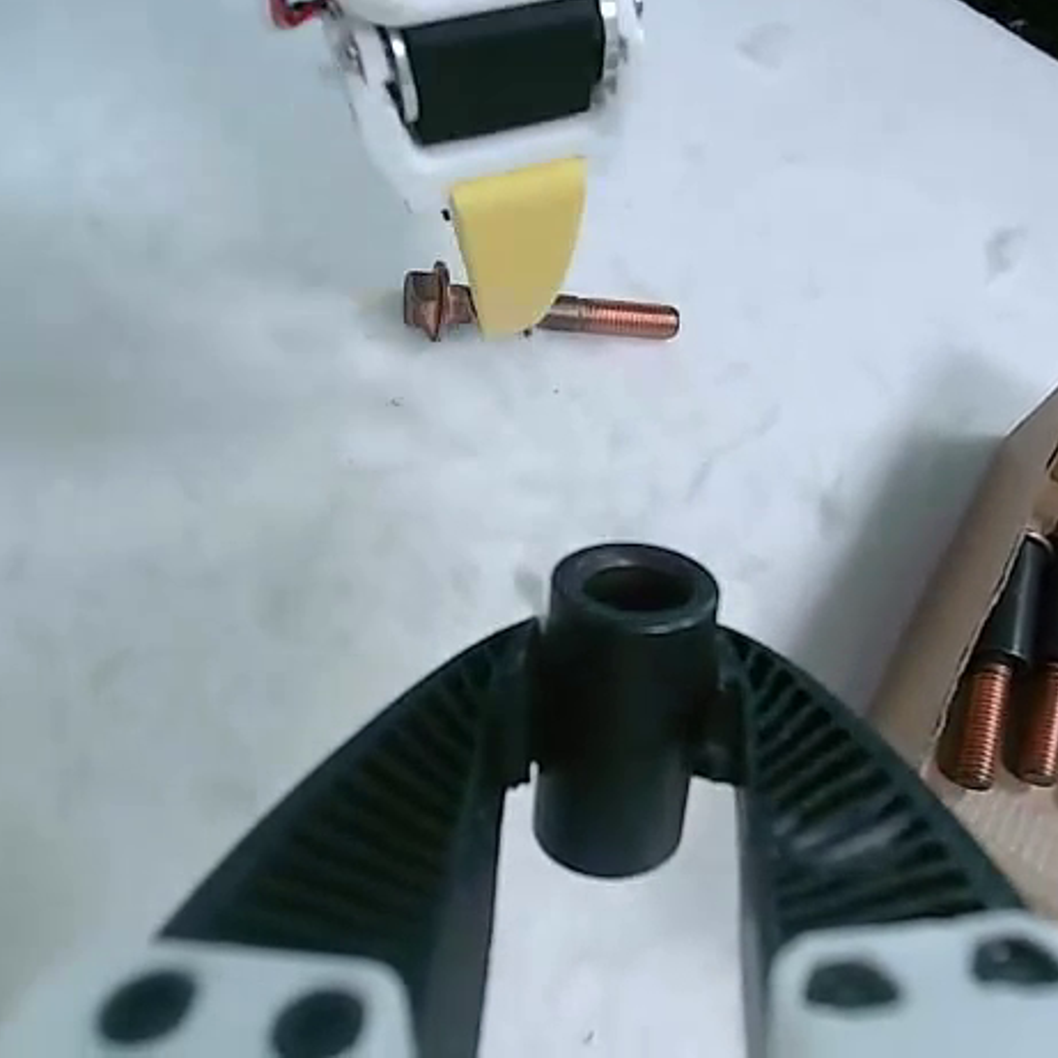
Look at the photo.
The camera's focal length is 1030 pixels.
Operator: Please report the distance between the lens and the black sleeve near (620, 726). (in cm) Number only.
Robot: 12.2
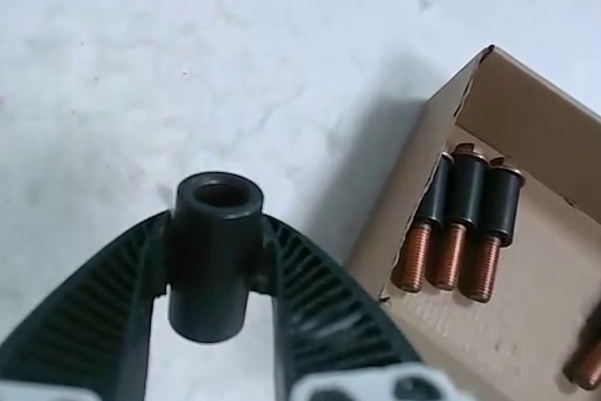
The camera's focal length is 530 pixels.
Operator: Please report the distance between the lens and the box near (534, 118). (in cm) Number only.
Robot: 25.9
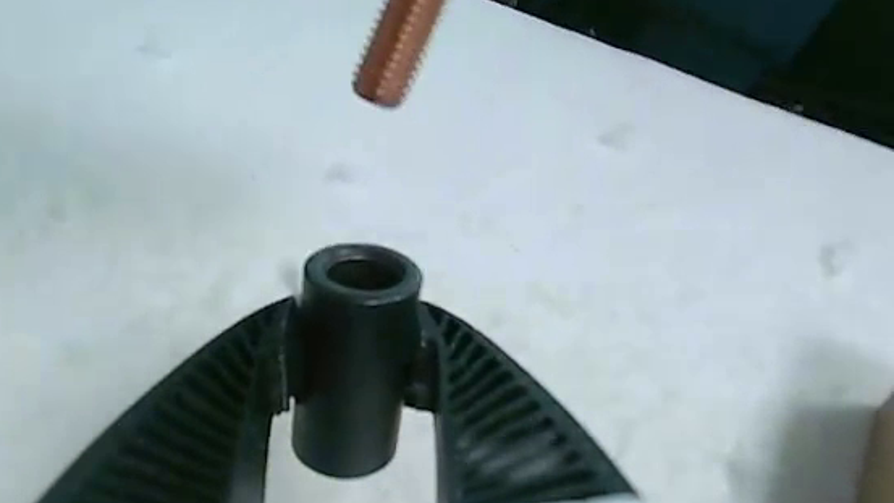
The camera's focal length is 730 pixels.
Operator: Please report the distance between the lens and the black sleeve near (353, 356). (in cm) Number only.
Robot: 11.9
